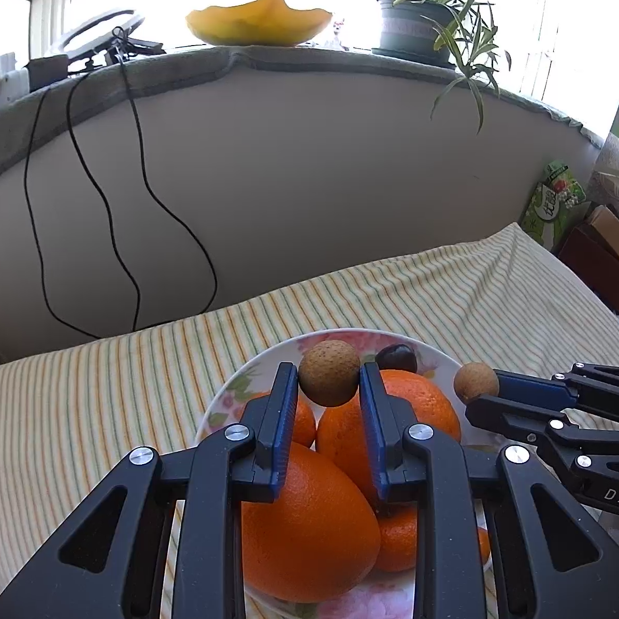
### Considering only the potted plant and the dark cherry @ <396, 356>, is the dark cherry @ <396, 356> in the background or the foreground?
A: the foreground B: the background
A

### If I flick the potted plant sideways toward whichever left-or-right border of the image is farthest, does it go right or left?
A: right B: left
B

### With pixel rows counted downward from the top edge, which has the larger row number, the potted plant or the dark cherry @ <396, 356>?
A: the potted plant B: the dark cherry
B

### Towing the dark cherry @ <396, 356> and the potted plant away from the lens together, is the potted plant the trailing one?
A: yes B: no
B

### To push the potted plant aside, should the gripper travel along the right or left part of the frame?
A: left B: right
B

